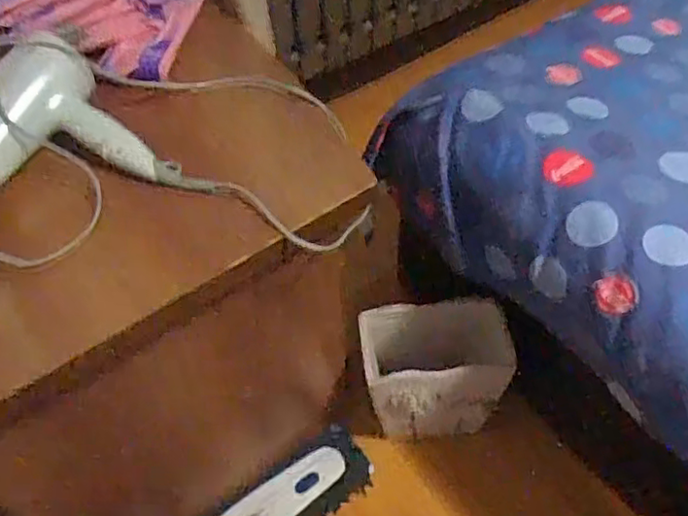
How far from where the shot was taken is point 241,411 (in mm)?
1041

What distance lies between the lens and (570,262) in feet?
2.401

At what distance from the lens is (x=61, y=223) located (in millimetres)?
657

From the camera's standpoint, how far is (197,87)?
2.546ft

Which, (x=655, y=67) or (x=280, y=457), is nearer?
(x=655, y=67)

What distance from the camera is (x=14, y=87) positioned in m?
0.688

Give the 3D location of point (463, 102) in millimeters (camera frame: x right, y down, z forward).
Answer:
(159, -208, 840)

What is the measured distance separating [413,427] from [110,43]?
71.5 cm

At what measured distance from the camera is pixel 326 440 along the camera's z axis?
1.071 meters

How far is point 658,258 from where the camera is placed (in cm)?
69.7

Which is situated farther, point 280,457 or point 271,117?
point 280,457

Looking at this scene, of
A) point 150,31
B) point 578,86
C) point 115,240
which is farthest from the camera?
point 578,86

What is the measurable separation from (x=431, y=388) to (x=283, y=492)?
0.302m

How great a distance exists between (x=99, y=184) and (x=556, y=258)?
1.694 feet

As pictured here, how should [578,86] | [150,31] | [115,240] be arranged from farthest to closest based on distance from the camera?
[578,86], [150,31], [115,240]

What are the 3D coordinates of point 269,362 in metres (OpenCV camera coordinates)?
(-0.117, 0.165, 1.002)

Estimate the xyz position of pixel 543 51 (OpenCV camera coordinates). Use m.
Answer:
(0.293, -0.304, 0.922)

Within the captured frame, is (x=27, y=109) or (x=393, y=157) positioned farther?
(x=393, y=157)

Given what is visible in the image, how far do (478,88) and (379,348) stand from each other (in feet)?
1.312

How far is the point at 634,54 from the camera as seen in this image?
3.120 ft

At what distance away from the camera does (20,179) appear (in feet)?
2.125

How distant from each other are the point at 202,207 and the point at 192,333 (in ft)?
1.126

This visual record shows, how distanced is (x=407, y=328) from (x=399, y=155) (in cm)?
25.8
